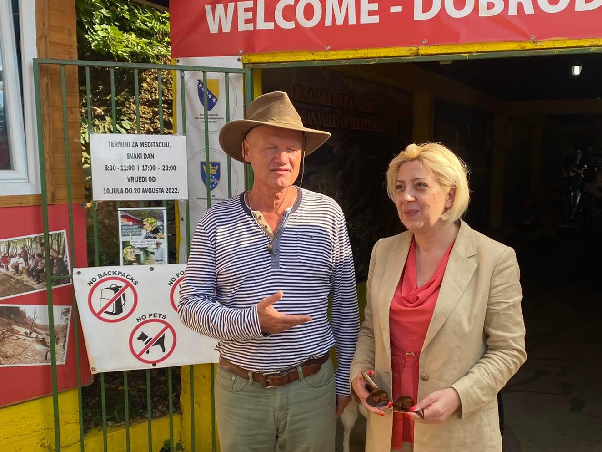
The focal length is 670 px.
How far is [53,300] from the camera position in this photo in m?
3.85

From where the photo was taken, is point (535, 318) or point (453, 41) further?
point (535, 318)

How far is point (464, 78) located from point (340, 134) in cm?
421

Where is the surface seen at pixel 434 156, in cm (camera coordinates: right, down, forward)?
(45, -23, 224)

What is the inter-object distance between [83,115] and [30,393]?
15.1ft

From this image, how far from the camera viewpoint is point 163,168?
389 cm

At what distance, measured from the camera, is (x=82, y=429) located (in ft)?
12.9

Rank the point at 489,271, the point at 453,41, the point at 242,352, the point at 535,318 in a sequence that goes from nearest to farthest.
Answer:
the point at 489,271, the point at 242,352, the point at 453,41, the point at 535,318

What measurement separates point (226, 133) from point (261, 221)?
404 mm

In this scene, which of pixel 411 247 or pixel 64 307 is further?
pixel 64 307

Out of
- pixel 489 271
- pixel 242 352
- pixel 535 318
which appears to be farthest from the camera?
pixel 535 318

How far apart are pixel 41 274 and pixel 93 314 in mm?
371

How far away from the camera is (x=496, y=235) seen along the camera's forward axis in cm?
1191

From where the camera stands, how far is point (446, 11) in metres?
3.48

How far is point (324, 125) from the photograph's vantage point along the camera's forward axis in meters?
6.21

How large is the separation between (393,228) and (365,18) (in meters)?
4.37

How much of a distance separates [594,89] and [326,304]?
35.3ft

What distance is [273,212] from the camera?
272 centimetres

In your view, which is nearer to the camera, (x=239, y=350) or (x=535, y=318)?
(x=239, y=350)

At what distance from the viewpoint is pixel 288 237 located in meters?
2.65

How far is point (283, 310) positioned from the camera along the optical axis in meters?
2.61

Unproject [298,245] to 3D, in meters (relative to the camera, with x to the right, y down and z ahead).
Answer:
(-0.01, 0.08, 2.65)

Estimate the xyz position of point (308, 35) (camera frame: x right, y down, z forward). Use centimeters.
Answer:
(5, -107, 385)
